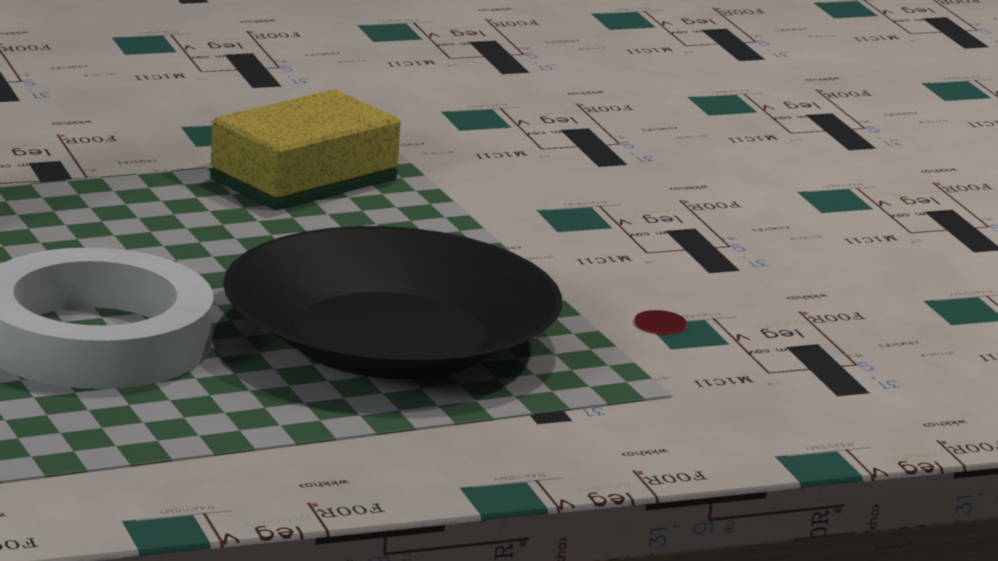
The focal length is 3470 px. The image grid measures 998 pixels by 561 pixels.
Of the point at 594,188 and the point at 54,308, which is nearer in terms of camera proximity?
the point at 54,308

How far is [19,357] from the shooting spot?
157.8 cm

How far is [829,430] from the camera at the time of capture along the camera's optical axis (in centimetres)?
159.3

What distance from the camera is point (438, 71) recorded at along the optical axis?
6.605 feet

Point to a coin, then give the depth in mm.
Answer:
(660, 322), 1690 mm

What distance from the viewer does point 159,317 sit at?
5.232 ft

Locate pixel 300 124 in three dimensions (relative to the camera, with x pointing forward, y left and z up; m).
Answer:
(1.813, 0.104, 0.082)

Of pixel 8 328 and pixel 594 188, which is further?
pixel 594 188

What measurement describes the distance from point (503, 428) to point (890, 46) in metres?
0.629

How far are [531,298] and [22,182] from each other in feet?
1.001

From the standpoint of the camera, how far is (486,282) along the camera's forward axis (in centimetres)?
168.8

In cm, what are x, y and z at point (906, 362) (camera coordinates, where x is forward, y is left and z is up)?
(167.1, -19.6, -4.0)

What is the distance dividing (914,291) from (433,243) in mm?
248

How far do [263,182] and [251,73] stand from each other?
0.678 ft

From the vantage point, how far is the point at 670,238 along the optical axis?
1.797 m

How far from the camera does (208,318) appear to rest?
1.609m

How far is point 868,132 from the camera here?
1968mm

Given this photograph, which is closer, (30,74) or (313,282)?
(313,282)
